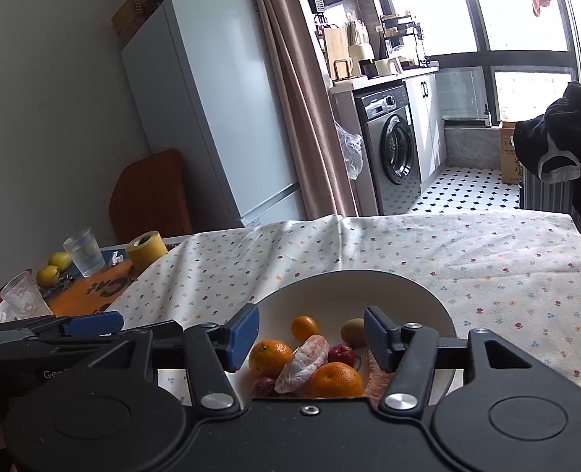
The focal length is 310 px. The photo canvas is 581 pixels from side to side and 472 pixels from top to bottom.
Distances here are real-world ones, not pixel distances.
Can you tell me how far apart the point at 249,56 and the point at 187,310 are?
1.003 m

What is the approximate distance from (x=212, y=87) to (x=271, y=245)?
2.372ft

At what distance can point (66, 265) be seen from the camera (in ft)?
2.431

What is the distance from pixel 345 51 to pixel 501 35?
4.826 ft

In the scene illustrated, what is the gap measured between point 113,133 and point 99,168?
16.9cm

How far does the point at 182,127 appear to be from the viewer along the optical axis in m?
1.068

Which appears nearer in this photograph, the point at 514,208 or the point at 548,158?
the point at 548,158

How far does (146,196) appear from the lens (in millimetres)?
1175

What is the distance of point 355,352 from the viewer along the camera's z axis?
10.69 inches

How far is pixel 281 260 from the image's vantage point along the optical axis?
44.9 centimetres

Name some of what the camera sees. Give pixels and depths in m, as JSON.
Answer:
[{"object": "kiwi", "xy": [352, 331], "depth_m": 0.272}, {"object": "yellow tape roll", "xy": [147, 246], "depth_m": 0.571}, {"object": "white bowl", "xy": [343, 287], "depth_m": 0.324}]

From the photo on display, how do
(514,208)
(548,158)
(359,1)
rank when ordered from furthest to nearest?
1. (359,1)
2. (514,208)
3. (548,158)

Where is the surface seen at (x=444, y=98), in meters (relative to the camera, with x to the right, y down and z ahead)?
(1.371, -1.252, 2.383)

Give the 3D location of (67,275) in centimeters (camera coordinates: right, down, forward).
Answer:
(-60.8, 10.5, 68.8)

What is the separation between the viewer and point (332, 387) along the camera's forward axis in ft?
0.675

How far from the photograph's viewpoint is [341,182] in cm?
138.6

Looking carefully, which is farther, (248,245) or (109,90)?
(109,90)

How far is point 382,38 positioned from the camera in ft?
7.537
